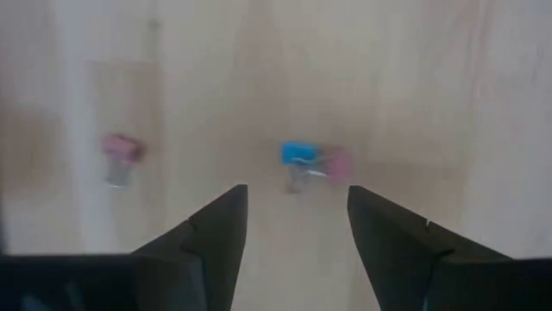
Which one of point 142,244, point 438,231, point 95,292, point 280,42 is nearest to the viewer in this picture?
point 95,292

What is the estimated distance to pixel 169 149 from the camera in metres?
0.13

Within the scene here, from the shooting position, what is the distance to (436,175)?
124 millimetres

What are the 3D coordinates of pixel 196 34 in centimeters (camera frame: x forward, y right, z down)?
(11.9, -3.4, -5.2)

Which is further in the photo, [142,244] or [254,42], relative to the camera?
[142,244]

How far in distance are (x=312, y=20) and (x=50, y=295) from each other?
4.62 inches

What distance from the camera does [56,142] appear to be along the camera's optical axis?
131 mm

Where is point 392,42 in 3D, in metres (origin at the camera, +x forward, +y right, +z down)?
(0.115, 0.048, -0.047)

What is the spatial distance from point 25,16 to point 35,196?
0.272 ft

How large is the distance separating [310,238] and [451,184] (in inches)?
2.69

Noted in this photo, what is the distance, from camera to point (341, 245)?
0.13m

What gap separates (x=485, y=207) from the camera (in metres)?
0.13

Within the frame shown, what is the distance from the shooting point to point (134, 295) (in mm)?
36

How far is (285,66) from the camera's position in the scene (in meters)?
0.12

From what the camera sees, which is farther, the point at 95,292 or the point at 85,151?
the point at 85,151

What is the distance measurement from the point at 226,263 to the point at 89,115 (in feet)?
0.33

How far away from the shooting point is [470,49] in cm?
11.4

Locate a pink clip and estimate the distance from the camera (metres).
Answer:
[120, 150], 0.127 metres
